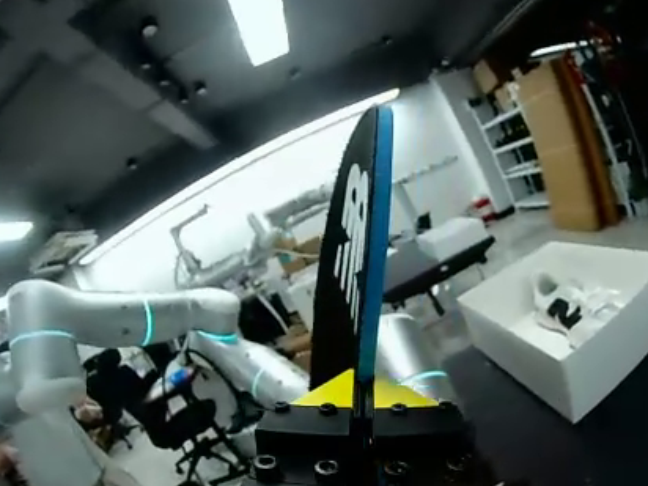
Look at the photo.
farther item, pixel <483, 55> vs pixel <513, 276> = Pixel <483, 55>
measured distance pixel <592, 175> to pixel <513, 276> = 2.78 meters
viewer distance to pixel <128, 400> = 1.88 meters
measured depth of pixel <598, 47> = 1.91 meters
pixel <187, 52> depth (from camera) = 2.77 meters
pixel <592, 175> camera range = 2.37 meters
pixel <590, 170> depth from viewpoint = 2.37 meters
